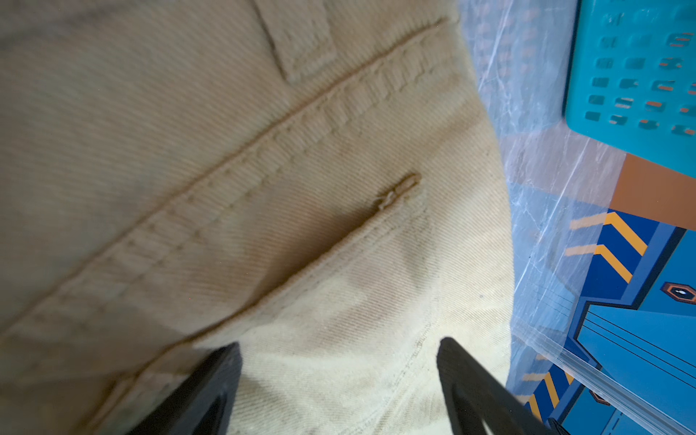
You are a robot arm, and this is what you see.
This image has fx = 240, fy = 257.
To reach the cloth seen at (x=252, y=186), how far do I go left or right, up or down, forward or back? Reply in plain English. 2.7 centimetres left, 6.1 centimetres up and 0.8 centimetres forward, relative to the hand.
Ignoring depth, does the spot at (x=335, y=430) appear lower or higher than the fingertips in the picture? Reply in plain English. The spot at (x=335, y=430) is lower in the picture.
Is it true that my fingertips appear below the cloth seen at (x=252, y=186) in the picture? Yes.
